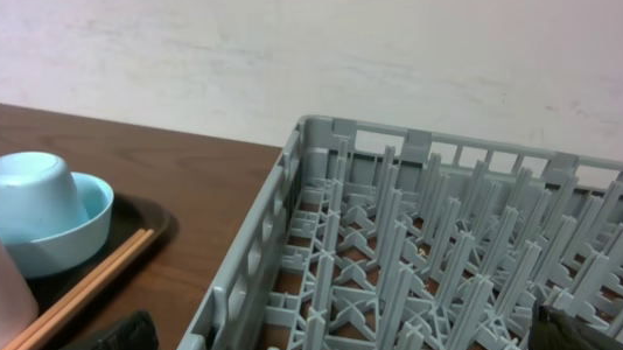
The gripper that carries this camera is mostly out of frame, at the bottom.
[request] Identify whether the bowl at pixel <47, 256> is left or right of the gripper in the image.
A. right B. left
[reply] B
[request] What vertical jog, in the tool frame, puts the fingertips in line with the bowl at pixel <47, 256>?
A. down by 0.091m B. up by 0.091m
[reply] A
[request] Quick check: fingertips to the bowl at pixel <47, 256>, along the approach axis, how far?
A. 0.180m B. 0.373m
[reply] A
